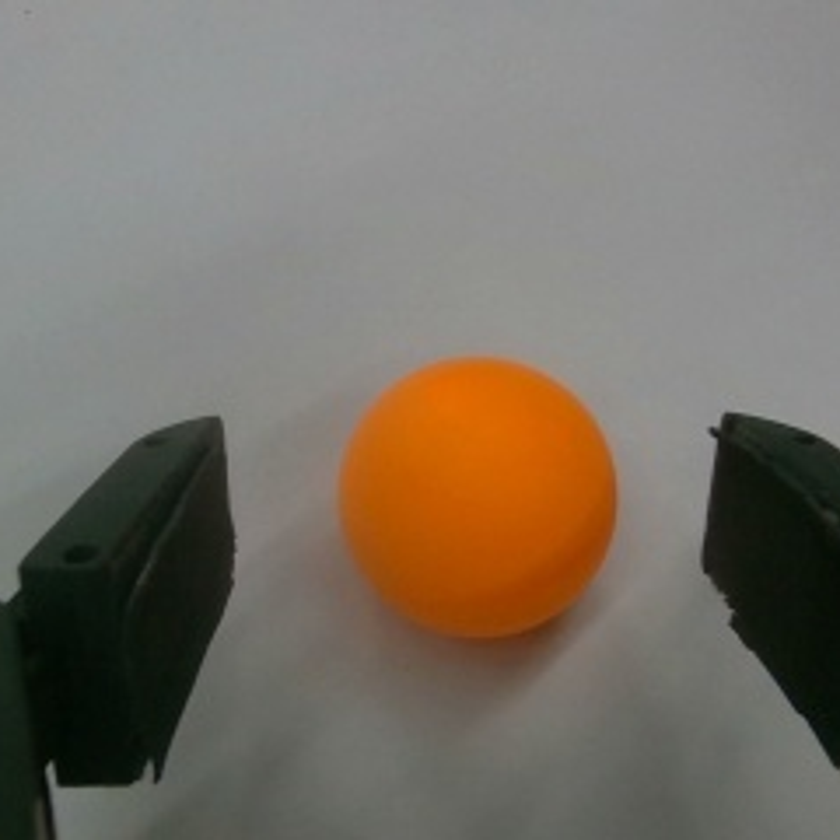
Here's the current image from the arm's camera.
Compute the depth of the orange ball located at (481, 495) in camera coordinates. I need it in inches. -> ~3.8 inches
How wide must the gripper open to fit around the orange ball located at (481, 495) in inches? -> ~1.5 inches
